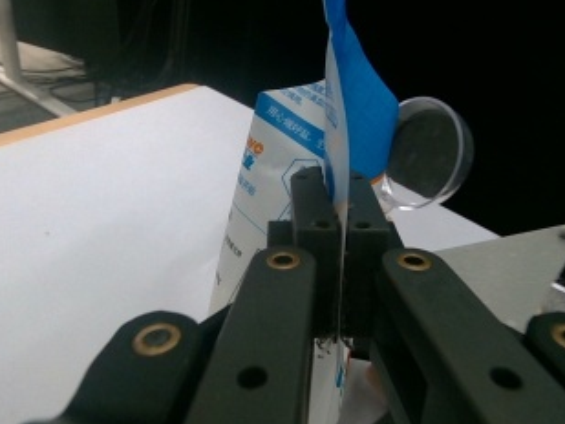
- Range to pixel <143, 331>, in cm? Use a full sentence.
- Looking through the camera, pixel <143, 331> is about 6.3 centimetres away.
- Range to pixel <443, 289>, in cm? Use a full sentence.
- Looking through the camera, pixel <443, 289> is about 6.8 centimetres away.
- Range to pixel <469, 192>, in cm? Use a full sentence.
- Looking through the camera, pixel <469, 192> is about 119.4 centimetres away.
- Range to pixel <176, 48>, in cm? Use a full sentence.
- Looking through the camera, pixel <176, 48> is about 151.7 centimetres away.
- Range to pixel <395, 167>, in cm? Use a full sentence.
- Looking through the camera, pixel <395, 167> is about 30.1 centimetres away.
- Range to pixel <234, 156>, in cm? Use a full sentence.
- Looking through the camera, pixel <234, 156> is about 49.3 centimetres away.
